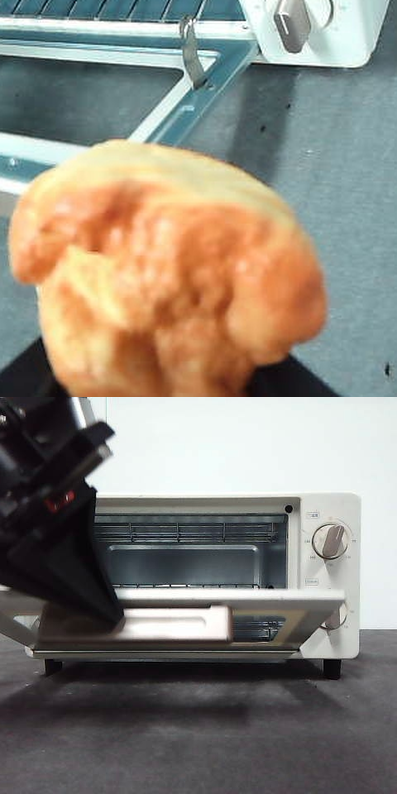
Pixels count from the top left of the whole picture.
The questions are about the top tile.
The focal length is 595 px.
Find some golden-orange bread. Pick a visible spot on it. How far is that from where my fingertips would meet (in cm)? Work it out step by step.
Where the fingertips would meet: pixel (155, 322), depth ≈ 12.3 cm
Golden-orange bread: pixel (167, 288), depth ≈ 8.0 cm
Ahead = object depth - fingertip depth = 8.0 - 12.3 = -4.3 cm
Right of the fingertips ≈ 0.1 cm
Down from the fingertips ≈ -1.5 cm
Distance = sqrt(ahead^2 + right^2 + down^2) = sqrt((-4.3)^2 + 0.1^2 + (-1.5)^2) = 4.6 cm
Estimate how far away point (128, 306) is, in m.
0.080
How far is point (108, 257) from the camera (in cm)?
8.3
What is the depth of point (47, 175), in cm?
9.3
